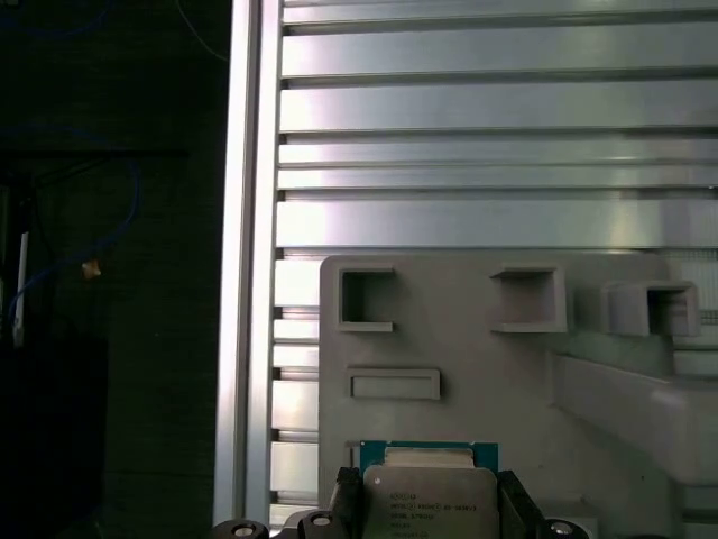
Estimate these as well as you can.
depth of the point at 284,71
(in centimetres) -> 30.7 centimetres
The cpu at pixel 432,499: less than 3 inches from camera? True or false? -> False
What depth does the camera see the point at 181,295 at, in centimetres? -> 110.2 centimetres
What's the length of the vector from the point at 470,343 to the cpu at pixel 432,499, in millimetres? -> 166 millimetres
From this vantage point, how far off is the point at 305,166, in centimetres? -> 30.2 centimetres
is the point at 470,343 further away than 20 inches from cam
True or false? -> False
